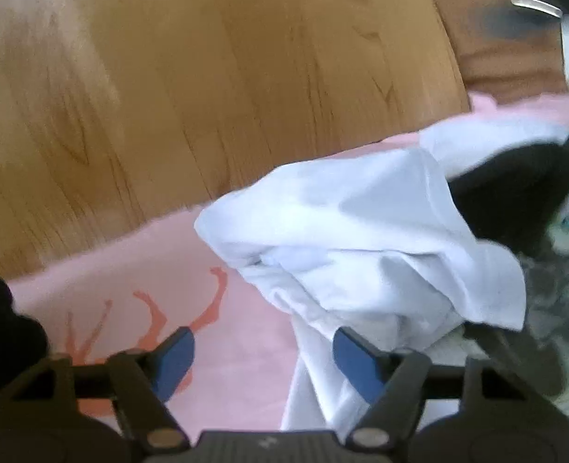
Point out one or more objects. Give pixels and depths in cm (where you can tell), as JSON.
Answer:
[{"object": "pink sheet", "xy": [184, 259]}, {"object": "wooden headboard", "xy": [165, 72], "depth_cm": 34.5}, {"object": "crumpled white T-shirt", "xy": [357, 236]}, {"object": "black garment", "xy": [514, 184]}, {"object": "brown cushion", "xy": [500, 35], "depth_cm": 37.1}]

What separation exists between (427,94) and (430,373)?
1.408 ft

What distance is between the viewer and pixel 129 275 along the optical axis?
30.2cm

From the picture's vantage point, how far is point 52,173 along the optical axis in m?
0.36

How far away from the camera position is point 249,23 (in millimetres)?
341

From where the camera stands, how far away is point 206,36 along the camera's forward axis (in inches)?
13.27

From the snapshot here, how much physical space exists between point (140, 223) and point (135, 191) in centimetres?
4.2

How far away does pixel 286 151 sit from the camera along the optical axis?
0.42 m

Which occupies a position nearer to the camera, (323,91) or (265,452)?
(265,452)

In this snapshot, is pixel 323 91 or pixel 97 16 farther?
pixel 323 91

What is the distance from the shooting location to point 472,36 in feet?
1.21

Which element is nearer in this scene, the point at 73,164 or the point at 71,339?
the point at 71,339

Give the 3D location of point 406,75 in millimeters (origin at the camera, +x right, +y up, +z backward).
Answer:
(160, 203, -401)

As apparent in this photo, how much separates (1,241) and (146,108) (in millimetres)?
284

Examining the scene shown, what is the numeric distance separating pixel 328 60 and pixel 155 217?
0.947 ft

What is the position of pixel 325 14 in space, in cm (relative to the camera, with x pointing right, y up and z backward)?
(5.1, 25.6, -35.0)

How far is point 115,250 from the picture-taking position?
36.9 centimetres

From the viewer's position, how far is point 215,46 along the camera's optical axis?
345 mm
